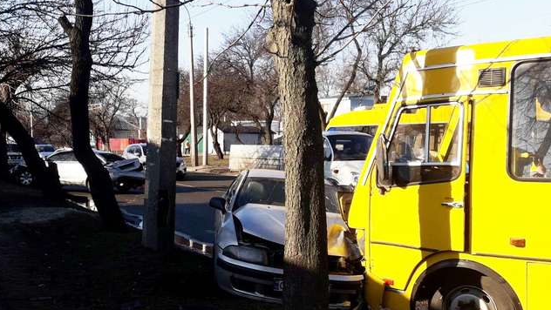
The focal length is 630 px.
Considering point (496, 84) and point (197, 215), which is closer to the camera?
point (496, 84)

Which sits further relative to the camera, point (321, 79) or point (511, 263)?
point (321, 79)

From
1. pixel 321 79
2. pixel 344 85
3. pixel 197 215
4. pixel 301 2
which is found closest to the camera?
pixel 301 2

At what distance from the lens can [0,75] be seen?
660 inches

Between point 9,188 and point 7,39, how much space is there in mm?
5711

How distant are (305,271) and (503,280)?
5.59 feet

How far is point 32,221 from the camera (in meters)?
12.5

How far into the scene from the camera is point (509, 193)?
5345mm

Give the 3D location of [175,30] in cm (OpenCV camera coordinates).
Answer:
(-141, -175, 894)

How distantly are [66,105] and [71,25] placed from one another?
8.59 m

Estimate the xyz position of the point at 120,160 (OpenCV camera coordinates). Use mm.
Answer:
(-5675, 210, 23201)

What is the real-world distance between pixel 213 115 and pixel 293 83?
154ft

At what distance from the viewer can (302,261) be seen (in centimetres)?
526

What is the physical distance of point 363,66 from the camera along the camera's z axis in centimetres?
3141

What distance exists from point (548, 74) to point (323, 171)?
2117 millimetres

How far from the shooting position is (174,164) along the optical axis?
907 cm

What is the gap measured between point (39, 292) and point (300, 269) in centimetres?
338

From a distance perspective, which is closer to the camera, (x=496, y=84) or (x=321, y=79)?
(x=496, y=84)

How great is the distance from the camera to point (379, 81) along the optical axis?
31024mm

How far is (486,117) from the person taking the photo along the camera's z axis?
5.58 m

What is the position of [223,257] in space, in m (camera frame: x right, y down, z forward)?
(-0.58, 1.14, 6.98)

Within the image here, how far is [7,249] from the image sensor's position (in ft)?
31.4

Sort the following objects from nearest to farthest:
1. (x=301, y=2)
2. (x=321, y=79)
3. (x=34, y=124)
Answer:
(x=301, y=2)
(x=34, y=124)
(x=321, y=79)
